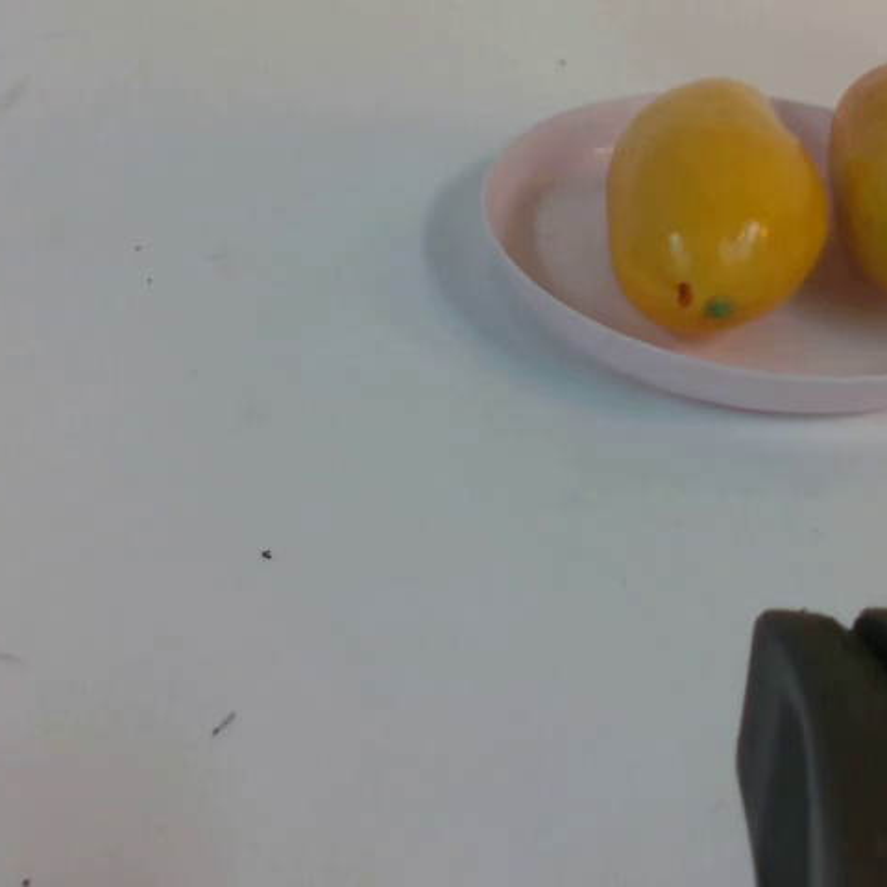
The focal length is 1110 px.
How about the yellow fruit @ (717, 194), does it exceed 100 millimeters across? no
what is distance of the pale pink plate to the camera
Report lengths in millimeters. 348
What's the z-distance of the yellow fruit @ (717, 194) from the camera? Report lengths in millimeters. 315
